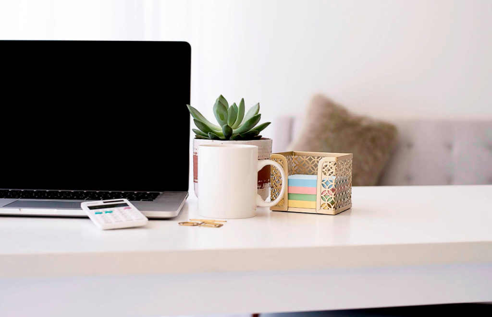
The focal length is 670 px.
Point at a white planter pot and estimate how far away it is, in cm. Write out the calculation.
Position in the image: (262, 155)
Opposite edges: (192, 154), (269, 166)
Span in pixels = √((269 - 192)² + (166 - 154)²) = 78 px
True span ≈ 11.5 cm
Depth = focal length × true span / span in pixels = 670 × 11.5 / 78 = 98.8 cm
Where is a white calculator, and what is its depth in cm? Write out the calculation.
Position in the image: (114, 214)
Opposite edges: (80, 206), (148, 219)
Span in pixels = √((148 - 80)² + (219 - 206)²) = 69 px
True span ≈ 8.8 cm
Depth = focal length × true span / span in pixels = 670 × 8.8 / 69 = 85.4 cm
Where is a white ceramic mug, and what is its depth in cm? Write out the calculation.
Position in the image: (231, 181)
Opposite edges: (219, 144), (243, 217)
Span in pixels = √((243 - 219)² + (217 - 144)²) = 77 px
True span ≈ 10.1 cm
Depth = focal length × true span / span in pixels = 670 × 10.1 / 77 = 87.9 cm
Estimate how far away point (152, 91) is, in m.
1.01
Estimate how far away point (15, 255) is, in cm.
72.7
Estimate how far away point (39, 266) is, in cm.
73.1
